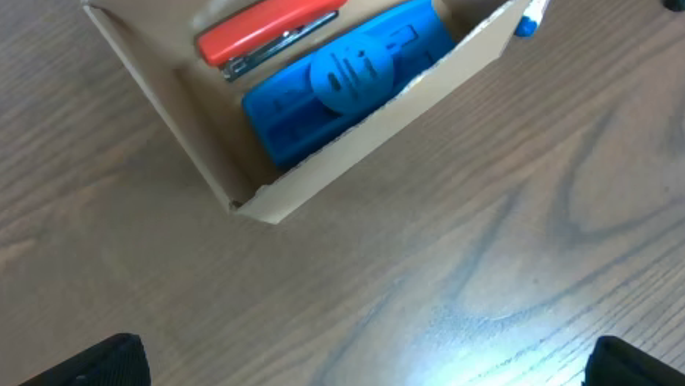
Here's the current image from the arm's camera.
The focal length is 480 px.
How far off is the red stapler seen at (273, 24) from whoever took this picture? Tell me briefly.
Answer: It's 0.305 m away.
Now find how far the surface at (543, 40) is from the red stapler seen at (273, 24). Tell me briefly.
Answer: ~0.183 m
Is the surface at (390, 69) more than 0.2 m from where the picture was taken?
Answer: yes
